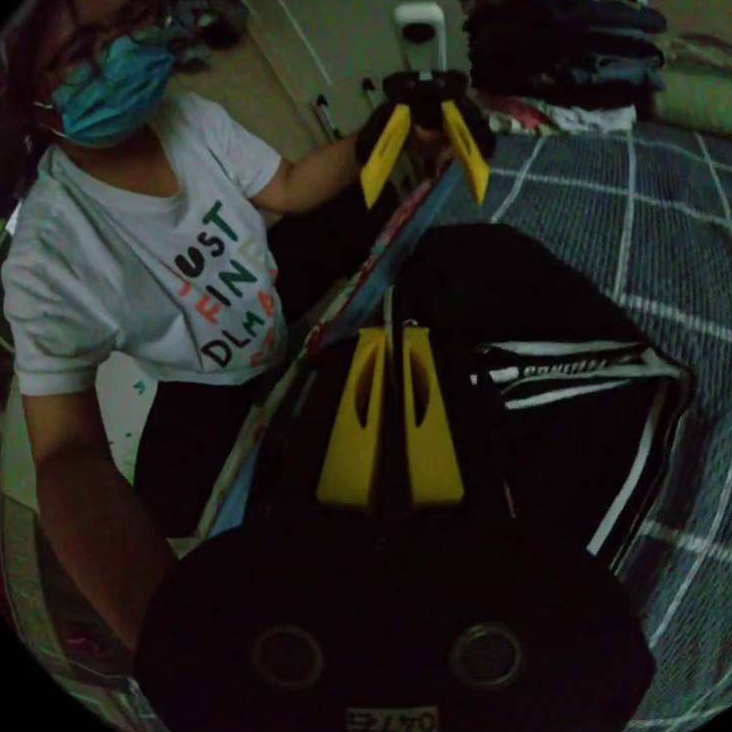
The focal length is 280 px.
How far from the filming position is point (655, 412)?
151 mm

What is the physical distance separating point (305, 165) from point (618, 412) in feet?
1.713

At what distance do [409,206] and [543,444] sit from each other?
402mm

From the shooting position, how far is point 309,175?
38.6 centimetres

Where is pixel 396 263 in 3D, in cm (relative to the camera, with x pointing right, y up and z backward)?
(3.9, 14.0, -36.9)

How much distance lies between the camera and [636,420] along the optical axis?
0.526 feet

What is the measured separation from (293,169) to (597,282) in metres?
0.477

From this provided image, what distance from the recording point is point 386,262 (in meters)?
0.379

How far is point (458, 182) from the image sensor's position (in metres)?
0.380

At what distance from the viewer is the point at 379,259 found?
0.392m

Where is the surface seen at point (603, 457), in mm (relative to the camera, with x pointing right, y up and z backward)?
(184, -80, -167)

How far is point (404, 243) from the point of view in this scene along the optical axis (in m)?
0.379

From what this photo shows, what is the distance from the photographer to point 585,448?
0.178m

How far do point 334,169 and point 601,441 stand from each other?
1.579ft

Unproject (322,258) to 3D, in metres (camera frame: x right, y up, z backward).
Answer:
(-0.089, 0.207, -0.525)

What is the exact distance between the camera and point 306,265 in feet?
1.745
